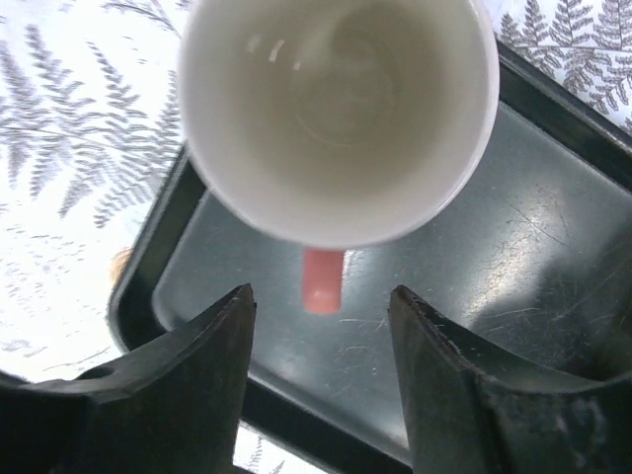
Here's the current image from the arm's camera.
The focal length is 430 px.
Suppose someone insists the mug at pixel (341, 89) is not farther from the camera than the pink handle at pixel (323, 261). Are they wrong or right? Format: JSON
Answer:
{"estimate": "wrong"}
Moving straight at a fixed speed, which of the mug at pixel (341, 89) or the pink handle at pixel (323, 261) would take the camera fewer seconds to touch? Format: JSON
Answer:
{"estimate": "the pink handle"}
